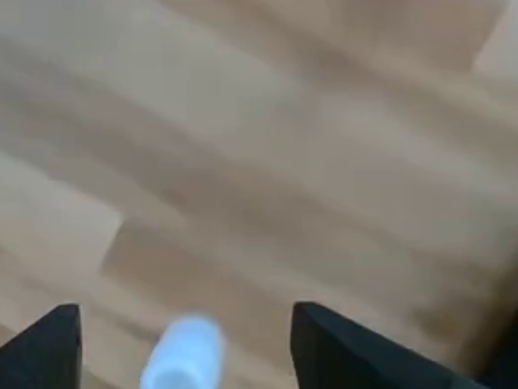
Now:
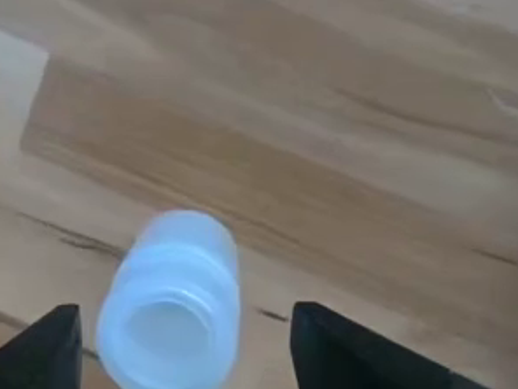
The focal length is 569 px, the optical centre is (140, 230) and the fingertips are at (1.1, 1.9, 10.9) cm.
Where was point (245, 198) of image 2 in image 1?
[232, 312]
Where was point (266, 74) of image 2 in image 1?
[250, 242]
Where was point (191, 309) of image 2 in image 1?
[191, 378]
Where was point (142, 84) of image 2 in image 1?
[177, 240]
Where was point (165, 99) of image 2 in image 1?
[190, 249]
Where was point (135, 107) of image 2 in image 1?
[172, 253]
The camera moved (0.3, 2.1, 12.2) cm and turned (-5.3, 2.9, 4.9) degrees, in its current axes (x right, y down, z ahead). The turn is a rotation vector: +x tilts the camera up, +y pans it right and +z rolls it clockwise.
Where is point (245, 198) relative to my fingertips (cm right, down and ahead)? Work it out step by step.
Same point in image 1: (232, 312)
Lens distortion: small
Corrected for the turn = (232, 312) rotated by (5.3, -2.9, -4.9) degrees = (206, 252)
Parallax in y = 252 − 198 = 54 px
Pixels from centre = 252 − 230 = 22 px
Depth = (focal length × move down − pixels from centre × move ahead) / parallax = (569 × 2.1 − 22 × 12.2) / 54 = (1194.9 − 268.4) / 54 = 926.5 / 54 = 17.2 cm
Right of the camera = (x − centre x) × depth / focal length = (245 − 140) × 17.2 / 569 = 3.2 cm
Down from the camera = (y − centre y) × depth / focal length = (198 − 230) × 17.2 / 569 = -1.0 cm
Offset = (right, down, depth) − fingertips = (3.2, -1.0, 17.2) − (1.1, 1.9, 10.9) = (2.1, -2.9, 6.3) cm
Between the fingers? no
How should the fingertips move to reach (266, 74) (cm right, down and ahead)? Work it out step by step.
Same point in image 1: (250, 242)
Lens distortion: small
Corrected for the turn = (250, 242) rotated by (5.3, -2.9, -4.9) degrees = (219, 181)
Parallax in y = 181 − 74 = 107 px
Pixels from centre = 181 − 230 = -49 px
Depth = (focal length × move down − pixels from centre × move ahead) / parallax = (569 × 2.1 − (-49) × 12.2) / 107 = (1194.9 − (-597.8)) / 107 = 1792.7 / 107 = 16.8 cm
Right of the camera = (x − centre x) × depth / focal length = (266 − 140) × 16.8 / 569 = 3.7 cm
Down from the camera = (y − centre y) × depth / focal length = (74 − 230) × 16.8 / 569 = -4.6 cm
Offset = (right, down, depth) − fingertips = (3.7, -4.6, 16.8) − (1.1, 1.9, 10.9) = (2.6, -6.5, 5.9) cm
Between the fingers? no
